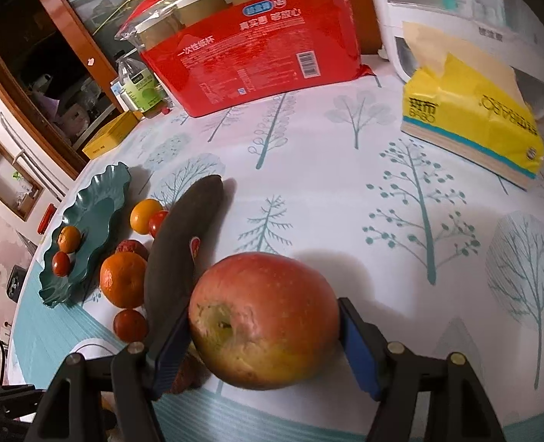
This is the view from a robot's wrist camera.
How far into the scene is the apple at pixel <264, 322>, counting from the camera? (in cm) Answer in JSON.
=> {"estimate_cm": 7.9}
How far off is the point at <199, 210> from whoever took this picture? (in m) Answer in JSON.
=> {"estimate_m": 0.176}
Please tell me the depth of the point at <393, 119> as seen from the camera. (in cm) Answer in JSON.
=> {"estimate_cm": 20.0}
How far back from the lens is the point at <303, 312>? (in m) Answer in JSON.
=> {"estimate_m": 0.083}
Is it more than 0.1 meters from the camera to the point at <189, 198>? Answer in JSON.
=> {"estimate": true}
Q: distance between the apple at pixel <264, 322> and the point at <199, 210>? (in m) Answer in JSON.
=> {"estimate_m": 0.119}
